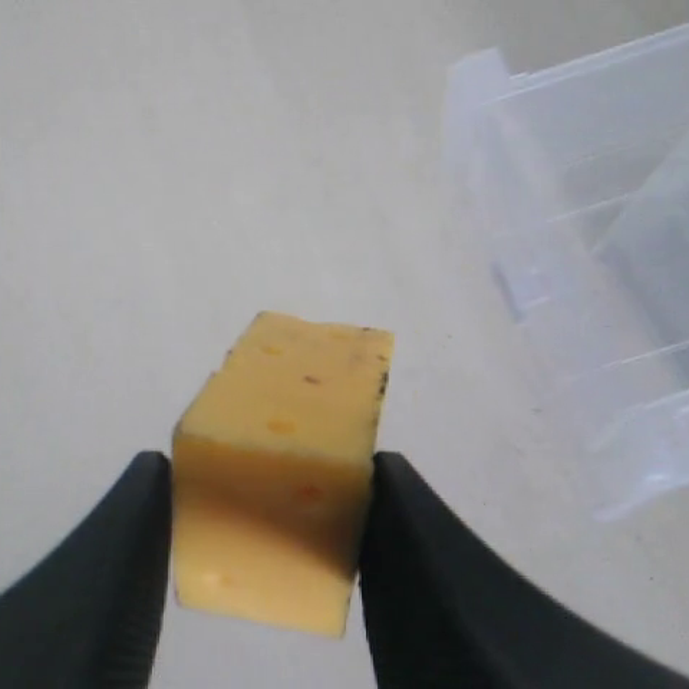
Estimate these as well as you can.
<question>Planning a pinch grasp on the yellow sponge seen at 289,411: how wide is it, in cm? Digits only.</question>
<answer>3.1</answer>
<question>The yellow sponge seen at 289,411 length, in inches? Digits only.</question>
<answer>2.4</answer>
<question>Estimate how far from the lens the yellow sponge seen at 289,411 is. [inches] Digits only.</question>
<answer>4.7</answer>
